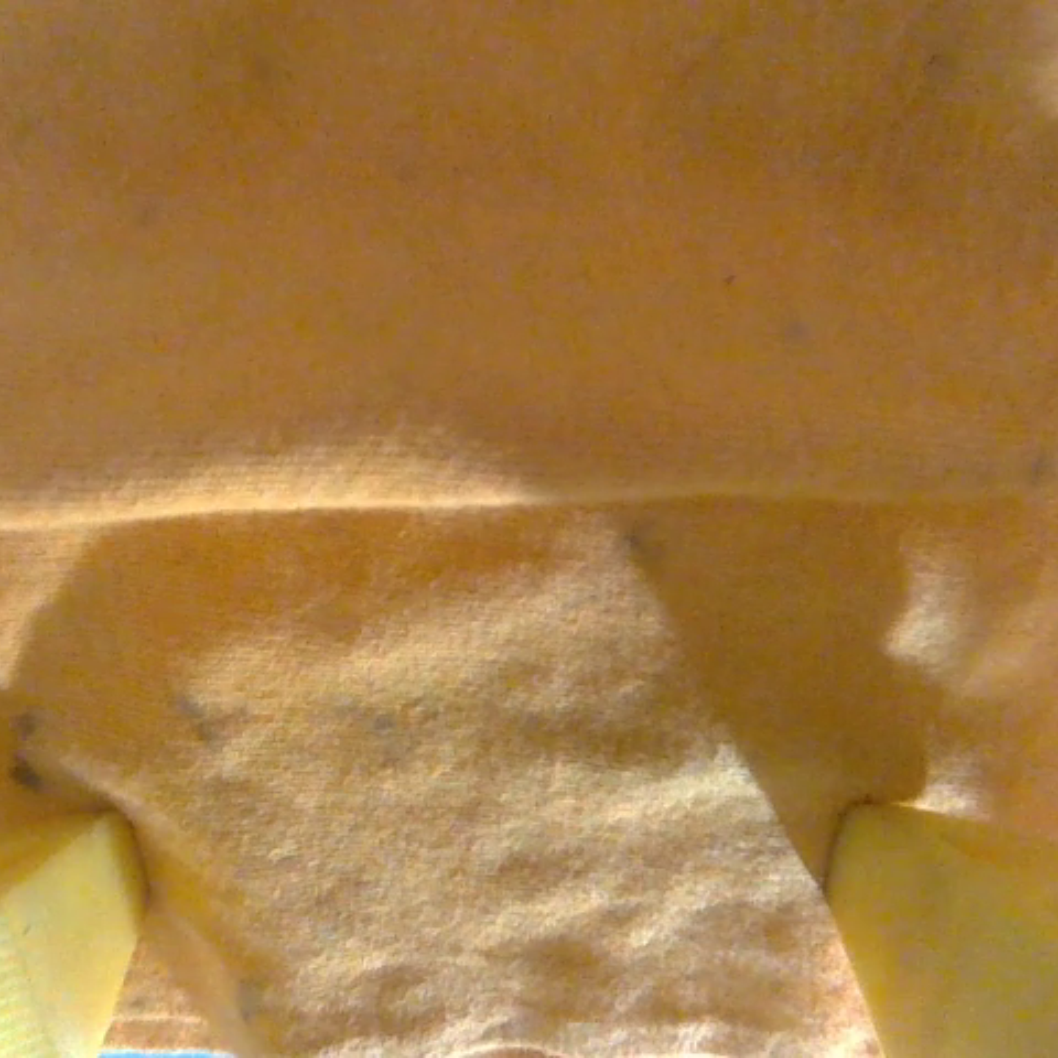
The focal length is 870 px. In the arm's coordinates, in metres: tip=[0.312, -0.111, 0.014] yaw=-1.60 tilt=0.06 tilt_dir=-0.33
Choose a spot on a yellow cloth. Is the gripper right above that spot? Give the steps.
Yellow cloth: pixel (470, 461)
Going straight down, the gripper lands at: (482, 850)
Error right in the picture ≈ 0.000 m
Error up in the picture ≈ 0.046 m
Picture right, in the arm's axes = (cos(yaw), sin(yaw)) = (cos(-1.60), sin(-1.60)) = (-0.029, -1.000)
Picture up, in the arm's axes = (-sin(yaw), cos(yaw)) = (1.000, -0.029)
Move = error right · picture right + error up · picture up = 0.000 · (-0.029, -1.000) + 0.046 · (1.000, -0.029) = (0.046, -0.001) m
Target = tip + move = (0.312, -0.111) + (0.046, -0.001) = (0.358, -0.112) m
Length of the move = √(0.046² + (-0.001)²) = 0.046 m
Lined up (within 0.02 m)? 0.046 ≥ 0.02, so no
